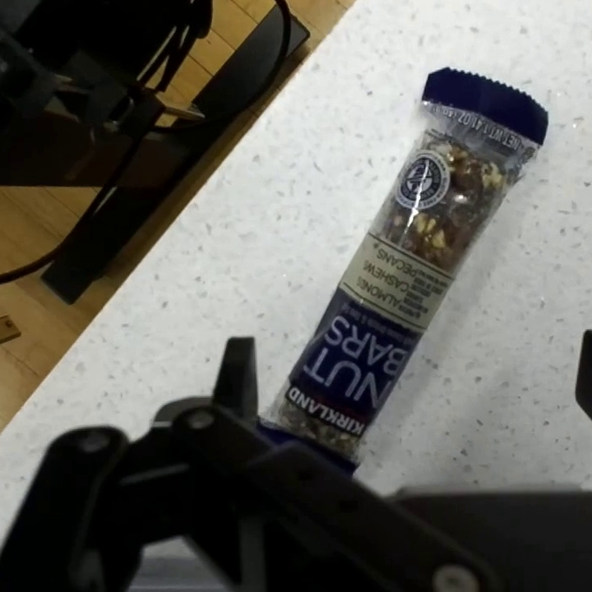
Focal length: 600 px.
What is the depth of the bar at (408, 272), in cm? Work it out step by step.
True size ≈ 14.0 cm
Edges: (327, 445), (498, 82)
Size in pixels = √((498 - 327)² + (445 - 82)²) = 401 px
Distance from the camera = focal length · true size / size in pixels = 600 · 14.0 / 401 = 20.9 cm
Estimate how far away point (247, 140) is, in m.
0.224
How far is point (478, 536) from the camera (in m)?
0.088
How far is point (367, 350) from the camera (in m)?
0.213
